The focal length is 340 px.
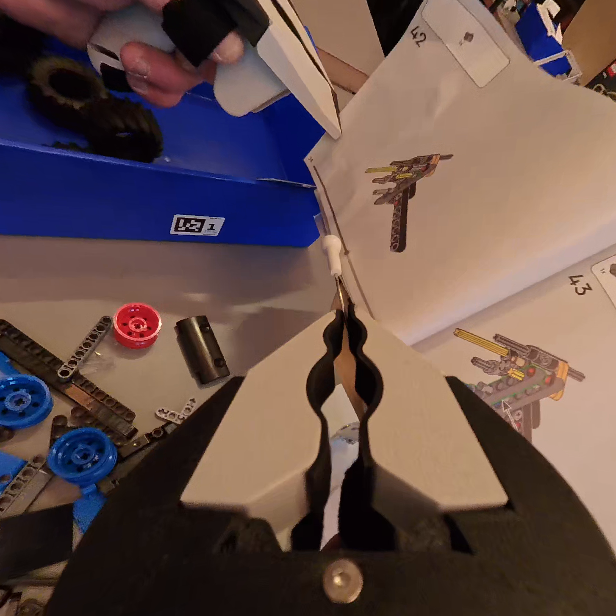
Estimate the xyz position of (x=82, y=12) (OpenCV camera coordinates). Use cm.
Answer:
(-12.1, -16.1, 22.4)

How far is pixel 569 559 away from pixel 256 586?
1.96 inches

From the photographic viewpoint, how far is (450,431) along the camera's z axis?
0.237 feet

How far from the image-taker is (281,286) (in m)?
0.37

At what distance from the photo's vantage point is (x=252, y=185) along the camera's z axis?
0.884 feet

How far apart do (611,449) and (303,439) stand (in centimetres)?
13.9

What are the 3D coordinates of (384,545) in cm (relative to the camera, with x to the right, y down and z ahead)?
(5.9, 18.0, 23.7)

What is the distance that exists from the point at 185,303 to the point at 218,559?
0.28 m

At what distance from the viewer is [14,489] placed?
211mm

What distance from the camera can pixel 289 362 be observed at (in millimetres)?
100

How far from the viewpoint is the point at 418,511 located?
6.0 cm

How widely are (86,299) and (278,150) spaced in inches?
10.96

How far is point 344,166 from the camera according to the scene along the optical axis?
0.21 m

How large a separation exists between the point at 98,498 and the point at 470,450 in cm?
25.0

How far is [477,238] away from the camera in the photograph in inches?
5.35

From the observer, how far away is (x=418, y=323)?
0.14 metres

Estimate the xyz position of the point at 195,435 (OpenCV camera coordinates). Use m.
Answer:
(-0.025, 0.029, 0.078)

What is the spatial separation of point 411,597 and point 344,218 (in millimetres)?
178
